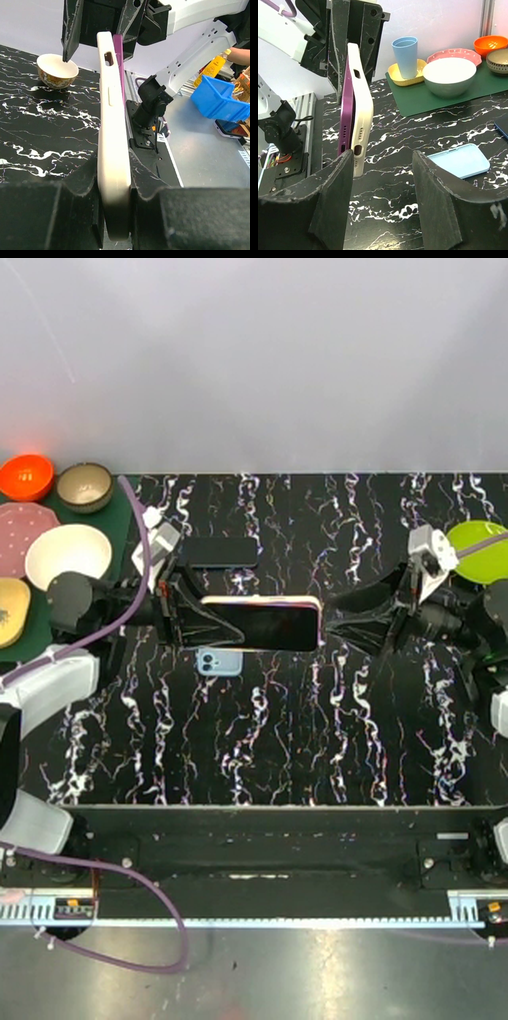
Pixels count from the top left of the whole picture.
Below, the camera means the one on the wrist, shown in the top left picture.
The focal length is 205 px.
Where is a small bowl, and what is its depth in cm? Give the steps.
Pixel: (57, 70)
Edge pixels: (37, 71), (77, 71)
Span in the image = 77 − 37 = 40 px
Physical span ≈ 11.1 cm
Distance from the camera = focal length × physical span / span in the image = 205 × 11.1 / 40 = 56.9 cm
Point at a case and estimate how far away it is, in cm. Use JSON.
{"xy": [110, 129], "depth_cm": 9.4}
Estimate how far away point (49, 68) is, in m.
0.59
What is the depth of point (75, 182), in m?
0.08
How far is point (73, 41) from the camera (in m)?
0.21
